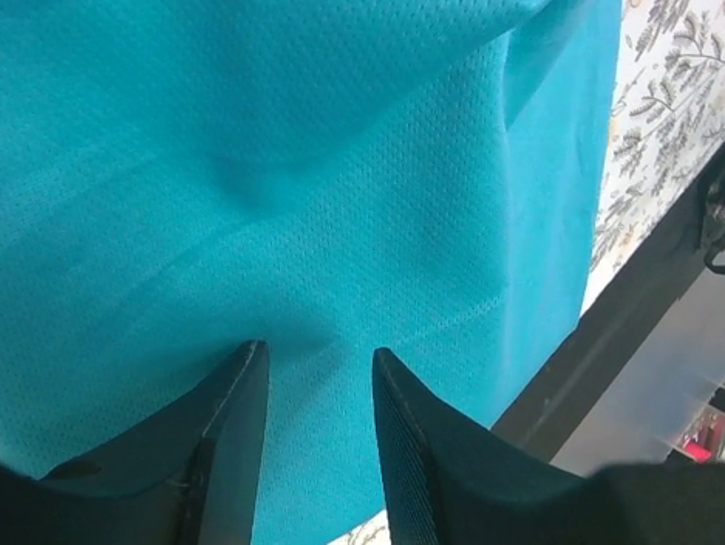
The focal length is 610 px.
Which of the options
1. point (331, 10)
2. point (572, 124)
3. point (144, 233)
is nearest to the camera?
point (331, 10)

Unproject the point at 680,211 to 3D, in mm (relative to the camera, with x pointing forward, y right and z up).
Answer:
(409, 207, 40)

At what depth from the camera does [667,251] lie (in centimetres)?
42.4

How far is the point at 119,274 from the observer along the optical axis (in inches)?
4.63

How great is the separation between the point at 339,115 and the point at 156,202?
0.129 ft

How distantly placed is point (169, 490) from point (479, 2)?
0.281 feet

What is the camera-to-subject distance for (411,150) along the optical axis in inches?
5.41

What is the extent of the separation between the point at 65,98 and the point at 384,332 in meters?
0.096

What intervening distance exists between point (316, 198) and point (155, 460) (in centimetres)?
7.5

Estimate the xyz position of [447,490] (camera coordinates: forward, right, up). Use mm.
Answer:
(64, 9, -23)

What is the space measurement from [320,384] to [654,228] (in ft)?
1.001

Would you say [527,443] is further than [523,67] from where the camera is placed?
Yes

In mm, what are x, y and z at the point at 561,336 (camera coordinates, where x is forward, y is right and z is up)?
(261, 84, -27)

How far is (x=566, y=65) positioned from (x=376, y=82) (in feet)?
0.324

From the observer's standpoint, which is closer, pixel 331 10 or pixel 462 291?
pixel 331 10

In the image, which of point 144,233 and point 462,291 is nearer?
point 144,233

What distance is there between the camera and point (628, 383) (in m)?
0.499

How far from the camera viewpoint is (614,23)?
205 mm

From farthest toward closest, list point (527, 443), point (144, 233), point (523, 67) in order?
point (527, 443) → point (523, 67) → point (144, 233)

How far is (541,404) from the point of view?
0.384 metres

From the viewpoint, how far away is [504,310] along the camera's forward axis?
0.175m

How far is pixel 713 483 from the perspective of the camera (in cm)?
3.4

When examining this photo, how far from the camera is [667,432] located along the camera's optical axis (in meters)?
0.701
